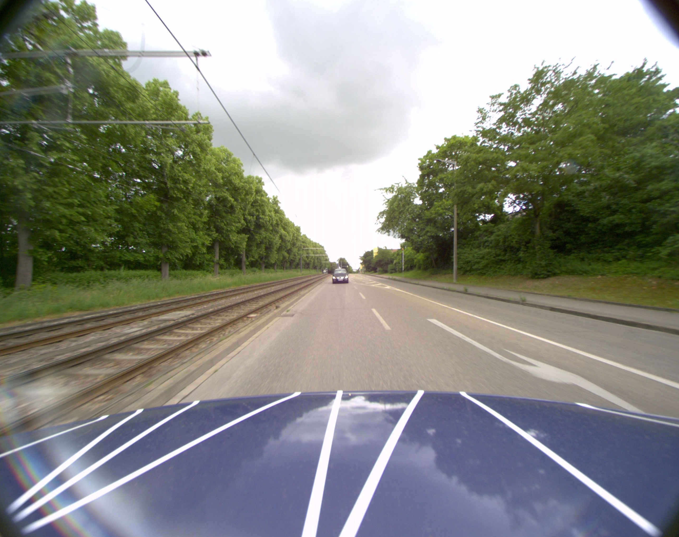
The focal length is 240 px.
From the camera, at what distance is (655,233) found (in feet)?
34.0

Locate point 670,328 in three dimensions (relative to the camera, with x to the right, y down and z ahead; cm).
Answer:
(832, 152, 596)

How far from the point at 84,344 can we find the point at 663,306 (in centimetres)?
1753

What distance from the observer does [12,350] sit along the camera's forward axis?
5.80 m

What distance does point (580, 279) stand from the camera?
40.8 ft

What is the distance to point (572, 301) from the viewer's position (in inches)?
407

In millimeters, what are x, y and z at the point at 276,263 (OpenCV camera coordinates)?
(-13132, -1013, 50393)

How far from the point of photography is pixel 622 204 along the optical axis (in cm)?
1126

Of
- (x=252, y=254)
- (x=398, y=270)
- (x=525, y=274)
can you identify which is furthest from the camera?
(x=398, y=270)

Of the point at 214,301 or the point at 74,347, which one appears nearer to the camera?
the point at 74,347

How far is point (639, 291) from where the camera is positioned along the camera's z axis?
9417mm

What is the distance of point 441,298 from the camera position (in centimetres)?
1282

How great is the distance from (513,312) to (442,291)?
26.6ft

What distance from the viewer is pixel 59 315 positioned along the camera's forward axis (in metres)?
8.37

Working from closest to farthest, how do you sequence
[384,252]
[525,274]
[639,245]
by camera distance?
[639,245]
[525,274]
[384,252]

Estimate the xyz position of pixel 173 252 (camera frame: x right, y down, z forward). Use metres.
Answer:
(-12.72, -1.17, 18.41)

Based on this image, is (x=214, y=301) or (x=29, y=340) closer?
(x=29, y=340)

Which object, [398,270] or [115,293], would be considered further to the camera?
[398,270]

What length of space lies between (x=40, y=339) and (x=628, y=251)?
22.7m

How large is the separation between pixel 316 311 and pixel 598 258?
15001 millimetres

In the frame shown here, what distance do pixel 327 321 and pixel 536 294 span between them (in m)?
11.6

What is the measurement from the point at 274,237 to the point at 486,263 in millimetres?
30374

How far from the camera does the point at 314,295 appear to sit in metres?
15.3
